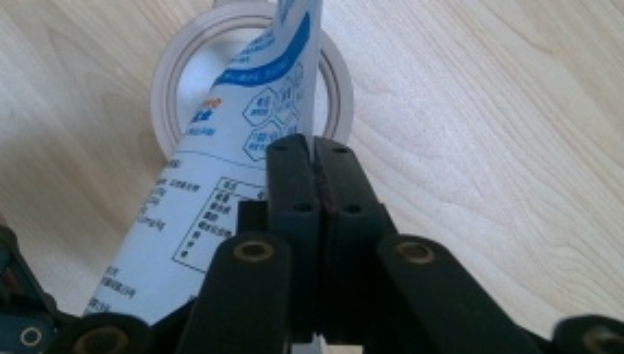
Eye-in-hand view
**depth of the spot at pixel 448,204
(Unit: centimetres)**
30.1 centimetres

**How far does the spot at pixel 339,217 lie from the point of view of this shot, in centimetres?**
8.1 centimetres

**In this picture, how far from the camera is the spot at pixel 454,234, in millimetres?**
303 millimetres

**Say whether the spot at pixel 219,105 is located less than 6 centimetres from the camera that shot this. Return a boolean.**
false

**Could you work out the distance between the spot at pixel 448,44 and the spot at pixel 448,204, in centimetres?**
9.7 centimetres

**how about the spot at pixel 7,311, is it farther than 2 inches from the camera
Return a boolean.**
true

